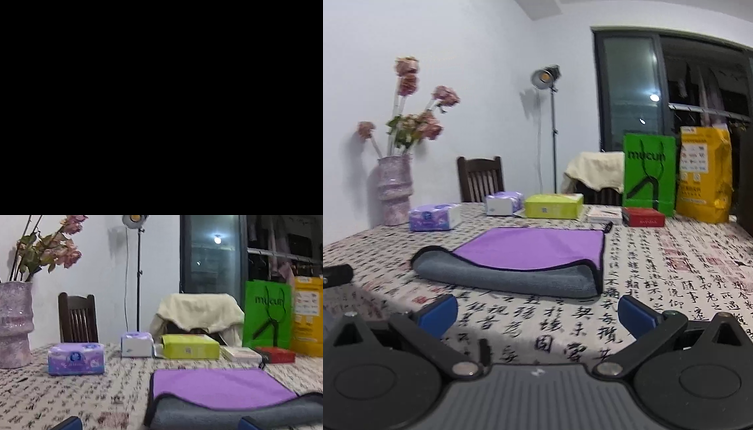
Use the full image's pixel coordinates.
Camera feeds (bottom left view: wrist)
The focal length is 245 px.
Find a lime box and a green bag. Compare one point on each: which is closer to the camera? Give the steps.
Lime box: pixel (190, 347), depth ≈ 74.4 cm
Green bag: pixel (267, 314), depth ≈ 83.7 cm
Comparison: 74.4 < 83.7
Answer: lime box
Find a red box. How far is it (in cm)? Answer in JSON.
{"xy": [276, 355], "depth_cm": 69.9}
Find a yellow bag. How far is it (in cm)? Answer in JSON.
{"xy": [314, 317], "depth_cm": 80.4}
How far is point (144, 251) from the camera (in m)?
2.14
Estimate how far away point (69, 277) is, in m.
1.19
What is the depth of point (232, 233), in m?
2.21
